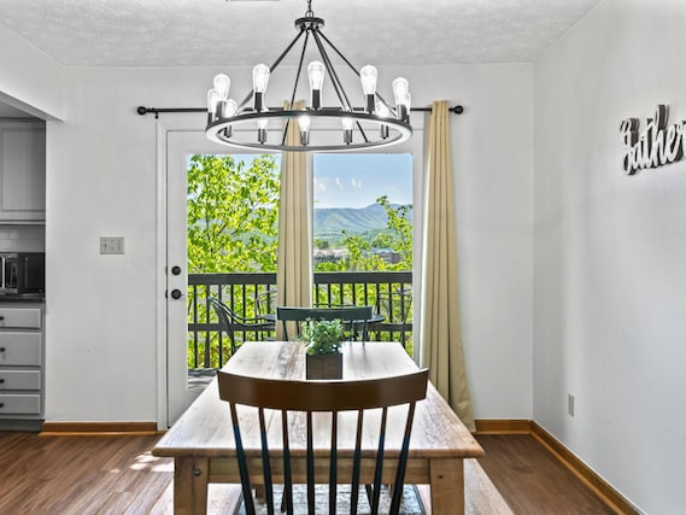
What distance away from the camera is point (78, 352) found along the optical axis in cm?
427

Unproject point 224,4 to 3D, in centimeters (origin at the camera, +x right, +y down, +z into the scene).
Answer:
(-61, -131, 320)

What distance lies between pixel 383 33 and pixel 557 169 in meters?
1.33

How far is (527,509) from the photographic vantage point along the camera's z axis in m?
2.98

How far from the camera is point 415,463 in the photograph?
167 cm

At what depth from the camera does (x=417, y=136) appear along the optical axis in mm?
4328

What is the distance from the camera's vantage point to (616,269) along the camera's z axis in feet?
9.85

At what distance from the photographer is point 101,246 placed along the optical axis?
4.28 m

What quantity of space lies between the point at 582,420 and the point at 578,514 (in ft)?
2.00

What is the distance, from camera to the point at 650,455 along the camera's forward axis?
2698 millimetres

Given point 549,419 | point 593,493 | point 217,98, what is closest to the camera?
point 217,98

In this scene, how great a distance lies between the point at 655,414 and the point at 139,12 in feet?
10.4

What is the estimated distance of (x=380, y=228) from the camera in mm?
4368

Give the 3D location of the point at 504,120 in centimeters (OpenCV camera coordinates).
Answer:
(111, -94, 430)

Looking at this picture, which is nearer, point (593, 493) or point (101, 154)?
point (593, 493)

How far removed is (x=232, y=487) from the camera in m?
2.23

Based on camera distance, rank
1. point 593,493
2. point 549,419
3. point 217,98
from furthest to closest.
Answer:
1. point 549,419
2. point 593,493
3. point 217,98

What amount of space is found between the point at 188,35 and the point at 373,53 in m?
1.16

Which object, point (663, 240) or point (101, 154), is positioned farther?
point (101, 154)

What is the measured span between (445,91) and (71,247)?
2811 mm

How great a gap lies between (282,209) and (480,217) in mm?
1359

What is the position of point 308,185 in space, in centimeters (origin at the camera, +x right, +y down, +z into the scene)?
(-24, -50, 425)

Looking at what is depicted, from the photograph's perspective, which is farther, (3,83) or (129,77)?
(129,77)
